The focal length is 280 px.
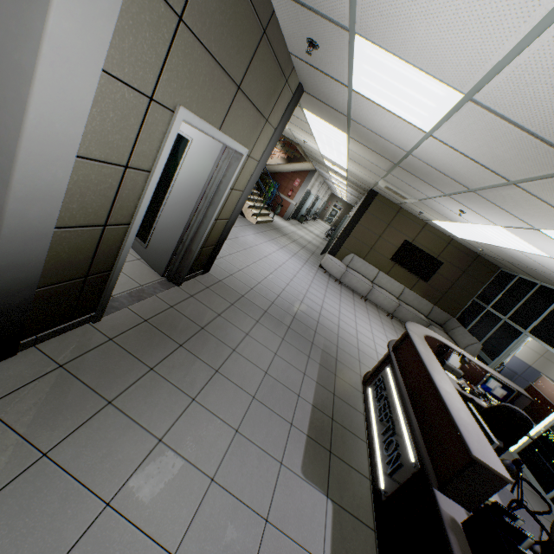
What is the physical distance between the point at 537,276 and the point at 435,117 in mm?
6785

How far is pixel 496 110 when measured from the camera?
1.99 metres

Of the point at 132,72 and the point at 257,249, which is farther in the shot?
the point at 257,249

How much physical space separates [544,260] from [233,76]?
6.01 metres

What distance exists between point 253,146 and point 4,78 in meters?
2.74

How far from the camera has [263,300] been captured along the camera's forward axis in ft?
17.5

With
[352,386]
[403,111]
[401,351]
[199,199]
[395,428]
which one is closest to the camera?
[403,111]

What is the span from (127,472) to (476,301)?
35.4ft

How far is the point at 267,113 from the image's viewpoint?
3520mm

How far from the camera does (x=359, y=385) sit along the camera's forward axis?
4.52 meters

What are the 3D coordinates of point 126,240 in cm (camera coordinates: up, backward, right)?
(33, -245, -133)

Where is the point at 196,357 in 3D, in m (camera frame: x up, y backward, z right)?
(-0.91, -3.11, -0.90)

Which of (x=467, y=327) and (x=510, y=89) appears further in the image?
(x=467, y=327)

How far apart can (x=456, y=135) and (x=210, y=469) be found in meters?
3.67

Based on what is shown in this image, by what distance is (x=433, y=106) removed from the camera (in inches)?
95.1

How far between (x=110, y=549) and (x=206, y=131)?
3.02m

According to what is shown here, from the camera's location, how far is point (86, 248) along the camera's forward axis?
2.16 meters

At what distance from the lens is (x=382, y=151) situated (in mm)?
4602

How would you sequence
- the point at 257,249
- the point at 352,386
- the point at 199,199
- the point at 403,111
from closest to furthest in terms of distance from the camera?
the point at 403,111 → the point at 199,199 → the point at 352,386 → the point at 257,249

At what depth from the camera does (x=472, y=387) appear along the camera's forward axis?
16.1 feet

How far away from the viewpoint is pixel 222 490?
209cm

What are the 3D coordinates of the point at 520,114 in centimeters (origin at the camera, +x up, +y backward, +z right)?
(110, -188, 166)
